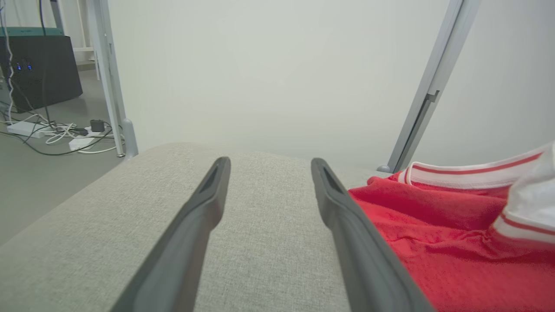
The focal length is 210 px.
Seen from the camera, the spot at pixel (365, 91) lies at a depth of 24.3 in.
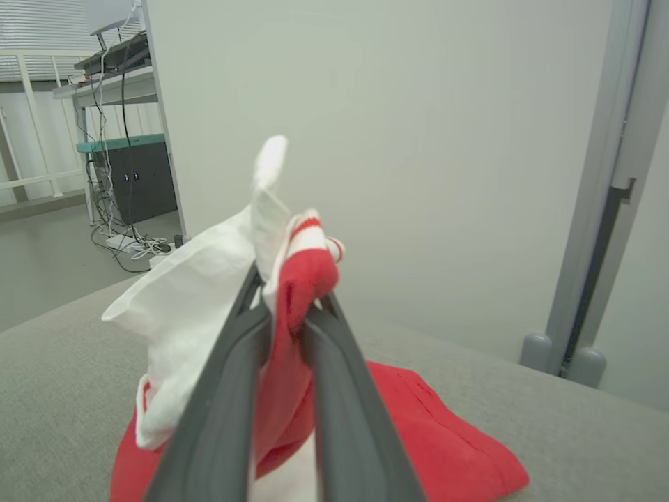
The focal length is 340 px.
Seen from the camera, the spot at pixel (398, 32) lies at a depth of 21.5 in.
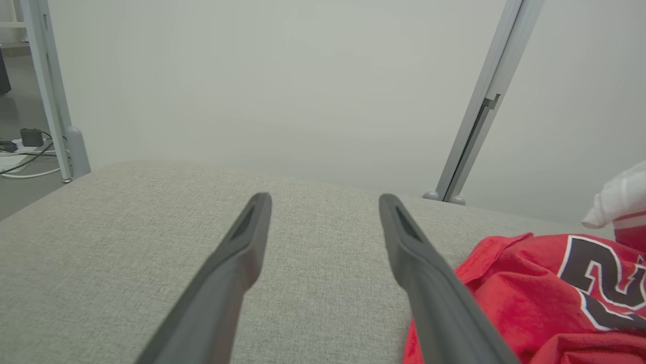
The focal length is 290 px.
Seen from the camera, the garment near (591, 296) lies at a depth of 7.7 in.
